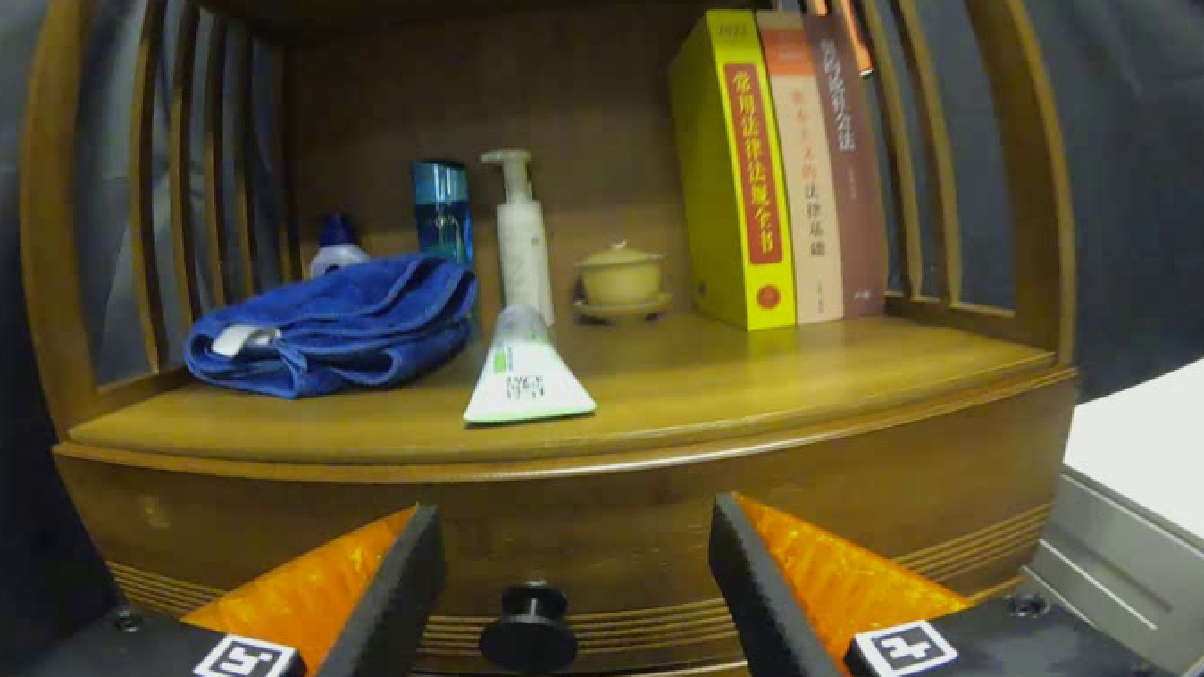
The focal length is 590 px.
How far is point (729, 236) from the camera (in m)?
0.414
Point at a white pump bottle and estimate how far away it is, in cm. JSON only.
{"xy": [522, 233], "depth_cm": 51.9}
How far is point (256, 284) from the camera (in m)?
0.505
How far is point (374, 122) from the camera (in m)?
0.534
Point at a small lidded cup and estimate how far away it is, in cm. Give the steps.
Pixel: (620, 279)
Edge pixels: (574, 287), (663, 277)
Size in pixels = √((663 − 574)² + (287 − 277)²) = 90 px
True size ≈ 7.7 cm
Depth = focal length × true size ÷ size in pixels = 590 × 7.7 ÷ 90 = 50.5 cm
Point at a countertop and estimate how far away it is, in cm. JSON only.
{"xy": [845, 376], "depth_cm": 25.6}
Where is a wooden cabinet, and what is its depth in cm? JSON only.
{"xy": [560, 156], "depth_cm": 53.3}
